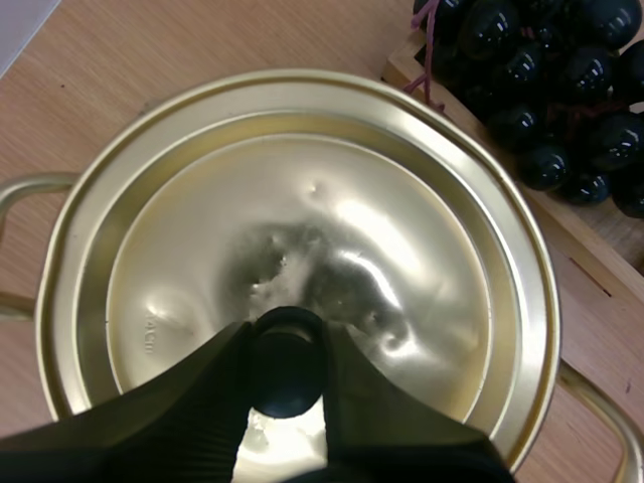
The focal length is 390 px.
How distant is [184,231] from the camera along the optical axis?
139 millimetres

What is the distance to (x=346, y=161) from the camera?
0.440ft

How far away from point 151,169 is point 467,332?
0.404 feet

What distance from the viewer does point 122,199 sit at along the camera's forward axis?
0.132 m

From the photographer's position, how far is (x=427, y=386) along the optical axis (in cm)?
14.0

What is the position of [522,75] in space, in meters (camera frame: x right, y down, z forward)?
(0.073, -0.062, 0.146)

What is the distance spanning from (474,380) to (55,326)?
14.7cm

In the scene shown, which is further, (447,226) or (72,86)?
(72,86)

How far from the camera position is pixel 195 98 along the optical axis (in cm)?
12.8

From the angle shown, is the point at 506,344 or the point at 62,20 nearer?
the point at 506,344

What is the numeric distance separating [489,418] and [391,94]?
11.4 centimetres

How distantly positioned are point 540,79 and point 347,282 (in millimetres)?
105

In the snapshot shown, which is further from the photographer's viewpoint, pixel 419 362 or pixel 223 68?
pixel 223 68

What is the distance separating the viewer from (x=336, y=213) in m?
0.138

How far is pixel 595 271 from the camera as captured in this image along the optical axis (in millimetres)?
186

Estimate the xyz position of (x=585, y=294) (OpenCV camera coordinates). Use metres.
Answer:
(0.130, 0.027, 0.197)

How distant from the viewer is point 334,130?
0.131 meters

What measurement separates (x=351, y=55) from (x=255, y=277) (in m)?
0.122

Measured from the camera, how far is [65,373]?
13.4 cm

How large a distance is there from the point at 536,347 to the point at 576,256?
83 mm

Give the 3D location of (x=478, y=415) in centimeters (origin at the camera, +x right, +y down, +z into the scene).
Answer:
(5.2, 6.1, 13.6)
